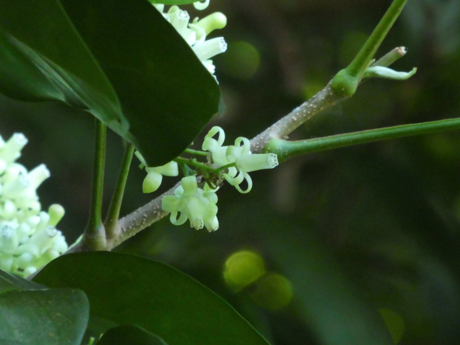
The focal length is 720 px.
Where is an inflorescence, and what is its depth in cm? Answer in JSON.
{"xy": [211, 174], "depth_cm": 14.2}
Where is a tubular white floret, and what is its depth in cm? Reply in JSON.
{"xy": [237, 158], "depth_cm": 13.9}
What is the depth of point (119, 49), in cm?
11.9
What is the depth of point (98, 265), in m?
0.142
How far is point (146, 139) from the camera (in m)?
0.116
